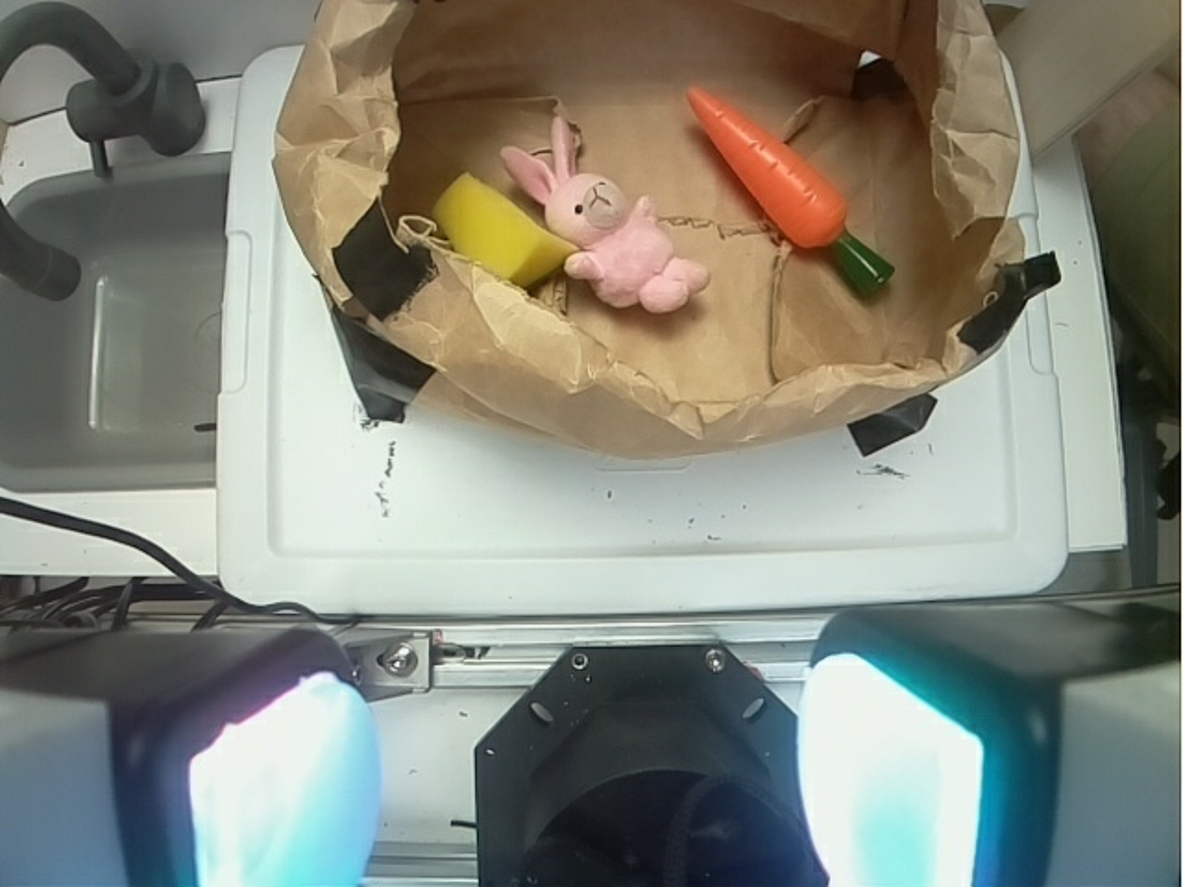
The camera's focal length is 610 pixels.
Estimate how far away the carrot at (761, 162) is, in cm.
29.0
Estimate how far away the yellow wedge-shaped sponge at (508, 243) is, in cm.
27.7
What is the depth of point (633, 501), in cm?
29.0
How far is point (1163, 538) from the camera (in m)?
0.286
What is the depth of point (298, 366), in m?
0.299
